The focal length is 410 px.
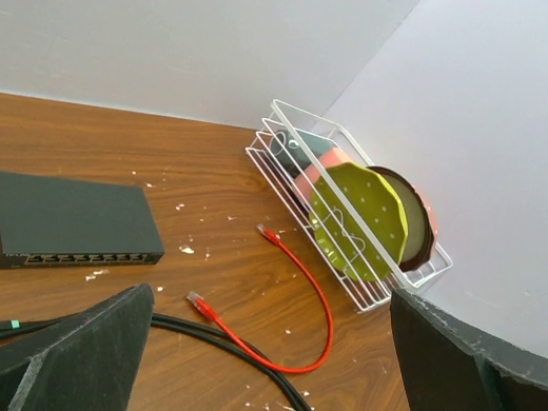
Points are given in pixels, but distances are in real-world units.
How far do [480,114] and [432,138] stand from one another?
0.10 metres

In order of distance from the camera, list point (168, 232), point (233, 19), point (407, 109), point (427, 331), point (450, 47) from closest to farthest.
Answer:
point (427, 331)
point (168, 232)
point (233, 19)
point (450, 47)
point (407, 109)

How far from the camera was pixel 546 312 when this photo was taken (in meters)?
0.72

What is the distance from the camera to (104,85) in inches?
23.99

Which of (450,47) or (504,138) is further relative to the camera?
(450,47)

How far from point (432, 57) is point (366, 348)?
1.967 ft

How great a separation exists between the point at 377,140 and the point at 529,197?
1.092 feet

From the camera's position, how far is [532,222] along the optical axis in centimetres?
73.5

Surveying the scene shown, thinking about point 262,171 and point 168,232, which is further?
point 262,171

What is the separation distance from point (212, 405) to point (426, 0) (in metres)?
0.85

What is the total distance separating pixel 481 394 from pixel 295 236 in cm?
63.1

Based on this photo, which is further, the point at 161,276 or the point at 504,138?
the point at 504,138

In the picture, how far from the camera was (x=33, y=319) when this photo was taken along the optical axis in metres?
0.36

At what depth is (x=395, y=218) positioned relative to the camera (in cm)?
58.5

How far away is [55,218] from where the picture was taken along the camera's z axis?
419 mm

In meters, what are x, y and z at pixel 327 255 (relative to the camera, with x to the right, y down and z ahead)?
(0.091, 0.085, 0.694)

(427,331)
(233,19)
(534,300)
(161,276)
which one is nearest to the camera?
(427,331)

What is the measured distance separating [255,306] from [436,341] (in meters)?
0.46

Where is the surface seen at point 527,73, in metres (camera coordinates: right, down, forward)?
(0.461, -0.241, 0.734)

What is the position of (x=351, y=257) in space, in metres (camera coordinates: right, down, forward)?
(0.126, 0.085, 0.660)

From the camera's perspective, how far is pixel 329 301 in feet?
2.10

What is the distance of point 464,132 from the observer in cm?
80.8

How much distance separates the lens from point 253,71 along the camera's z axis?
75.7 cm
